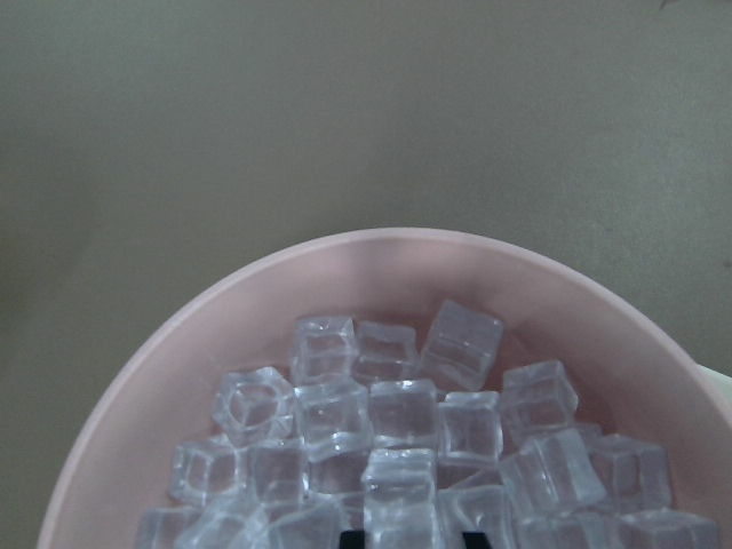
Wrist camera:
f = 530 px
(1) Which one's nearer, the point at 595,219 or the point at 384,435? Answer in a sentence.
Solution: The point at 384,435 is in front.
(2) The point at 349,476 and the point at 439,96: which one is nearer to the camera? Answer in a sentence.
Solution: The point at 349,476 is nearer the lens.
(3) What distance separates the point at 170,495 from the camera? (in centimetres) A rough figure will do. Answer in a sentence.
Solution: I'd say 19 cm.
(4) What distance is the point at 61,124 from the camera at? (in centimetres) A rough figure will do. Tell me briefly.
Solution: About 32 cm from the camera.
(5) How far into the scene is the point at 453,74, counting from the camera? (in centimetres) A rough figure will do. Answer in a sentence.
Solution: I'd estimate 30 cm.
